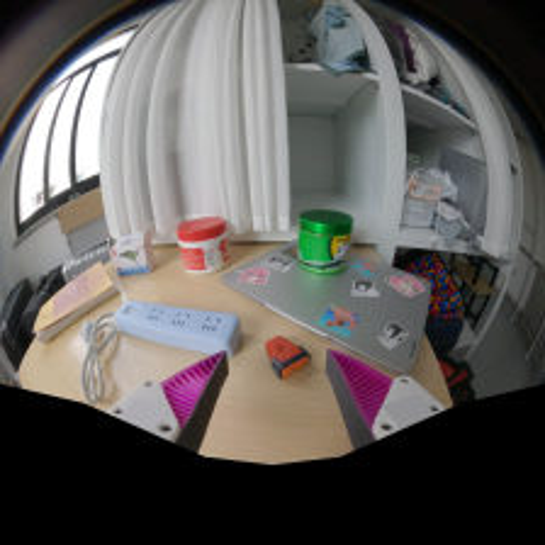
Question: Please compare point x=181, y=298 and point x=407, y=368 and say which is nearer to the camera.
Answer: Between point x=181, y=298 and point x=407, y=368, the lens is nearest to point x=407, y=368.

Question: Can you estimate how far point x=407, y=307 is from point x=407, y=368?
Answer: Measured in 3D, the distance from point x=407, y=368 to point x=407, y=307 is 10.7 cm.

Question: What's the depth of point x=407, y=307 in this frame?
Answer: Looking through the camera, point x=407, y=307 is about 24.9 cm away.

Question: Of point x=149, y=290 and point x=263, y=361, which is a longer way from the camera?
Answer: For point x=149, y=290 versus point x=263, y=361, the deeper object is point x=149, y=290.

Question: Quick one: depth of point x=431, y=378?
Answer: Measured from the camera, point x=431, y=378 is 16.0 cm away.

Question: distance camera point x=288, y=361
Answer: The camera sees point x=288, y=361 at a depth of 18.9 cm.

